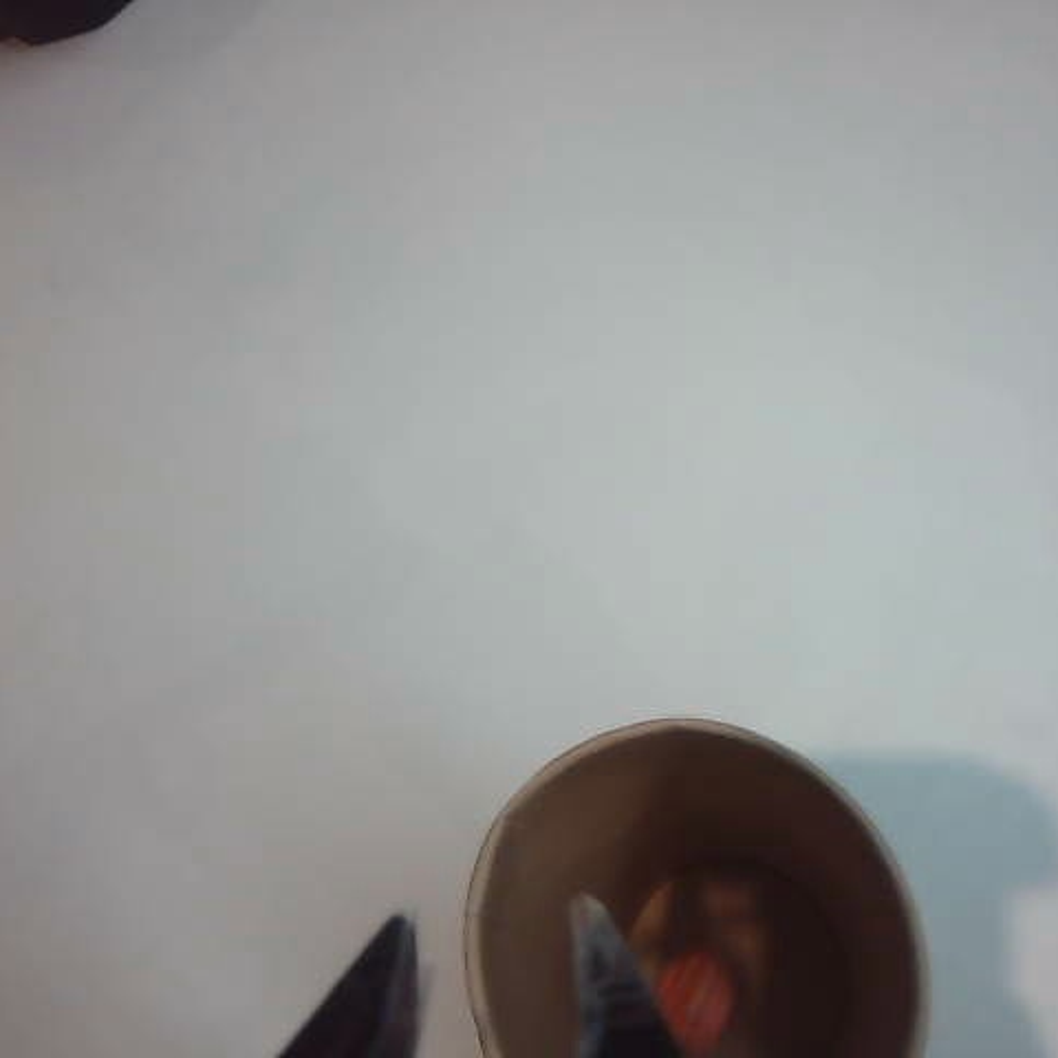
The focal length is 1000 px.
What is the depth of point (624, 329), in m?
0.340
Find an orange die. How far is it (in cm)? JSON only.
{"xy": [695, 995], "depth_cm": 23.6}
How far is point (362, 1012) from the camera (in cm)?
8.0
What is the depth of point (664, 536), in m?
0.302
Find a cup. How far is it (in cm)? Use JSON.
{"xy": [847, 849], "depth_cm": 17.6}
